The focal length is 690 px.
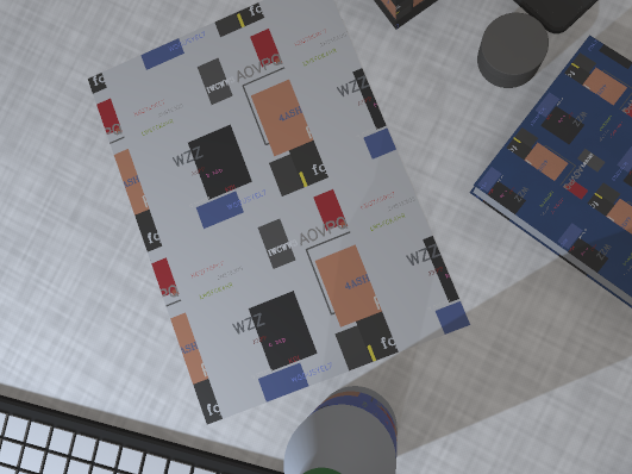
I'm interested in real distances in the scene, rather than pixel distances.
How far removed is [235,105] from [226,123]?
16 mm

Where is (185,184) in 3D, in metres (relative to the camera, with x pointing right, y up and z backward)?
(-0.104, 0.042, -0.540)

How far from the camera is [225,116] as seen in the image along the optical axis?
0.543 metres

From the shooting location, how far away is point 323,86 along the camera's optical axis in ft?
1.759

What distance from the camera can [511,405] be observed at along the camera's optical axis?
491mm

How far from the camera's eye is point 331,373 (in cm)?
50.8

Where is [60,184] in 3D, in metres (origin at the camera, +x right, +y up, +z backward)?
(-0.209, 0.043, -0.554)

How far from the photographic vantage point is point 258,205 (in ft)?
1.741

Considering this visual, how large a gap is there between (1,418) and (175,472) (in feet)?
0.473

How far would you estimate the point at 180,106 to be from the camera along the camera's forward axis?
1.800ft

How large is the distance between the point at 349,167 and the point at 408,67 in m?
0.090

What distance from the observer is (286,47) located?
1.784ft

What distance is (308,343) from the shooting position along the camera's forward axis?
1.683 feet

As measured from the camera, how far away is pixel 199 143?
21.37 inches

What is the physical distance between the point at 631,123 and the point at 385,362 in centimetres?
23.8

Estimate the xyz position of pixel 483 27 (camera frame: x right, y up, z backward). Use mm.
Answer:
(127, 159, -526)
